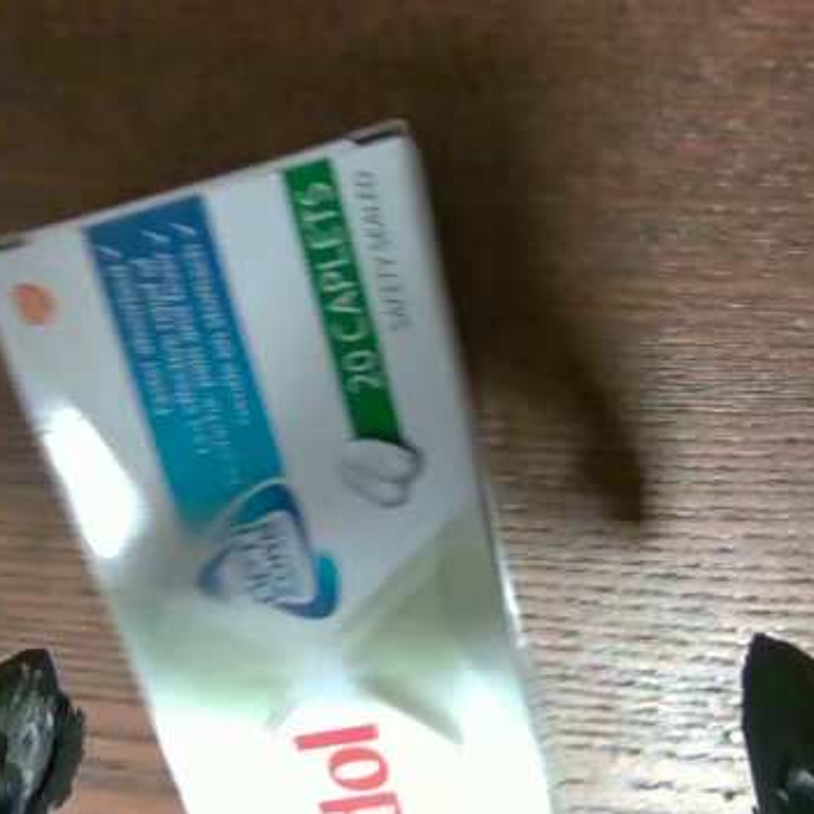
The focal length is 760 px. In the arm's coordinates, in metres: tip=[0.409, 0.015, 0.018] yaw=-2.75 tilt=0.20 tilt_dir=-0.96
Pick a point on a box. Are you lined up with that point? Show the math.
Box: at (222, 317)
Where the gripper would land: (370, 693)
Gap right in the picture ≈ -0.016 m
Gap up in the picture ≈ 0.047 m
Picture right, in the arm's axes = (cos(yaw), sin(yaw)) = (cos(-2.75), sin(-2.75)) = (-0.924, -0.382)
Picture up, in the arm's axes = (-sin(yaw), cos(yaw)) = (0.382, -0.924)
Move = gap right × picture right + gap up × picture up = -0.016 × (-0.924, -0.382) + 0.047 × (0.382, -0.924) = (0.033, -0.037) m
New position = tip + move = (0.409, 0.015) + (0.033, -0.037) = (0.442, -0.022) m
Length of the move = √(0.033² + (-0.037)²) = 0.050 m
Lined up (within 0.02 m)? 0.050 ≥ 0.02, so no
